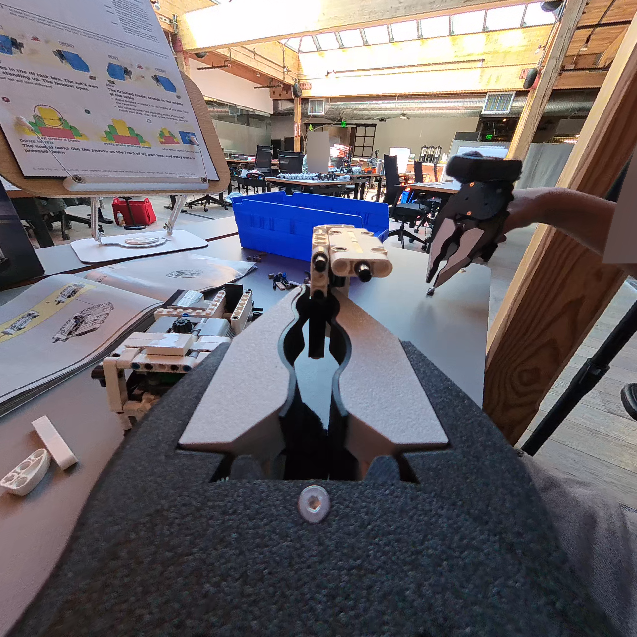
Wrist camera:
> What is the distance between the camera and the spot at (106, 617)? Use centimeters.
3.8 cm.
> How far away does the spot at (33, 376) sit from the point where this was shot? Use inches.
8.9 in.
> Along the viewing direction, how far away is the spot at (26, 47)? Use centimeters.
37.4 cm.
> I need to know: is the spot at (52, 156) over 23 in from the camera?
No.
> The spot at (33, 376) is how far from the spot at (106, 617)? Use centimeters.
28.5 cm.
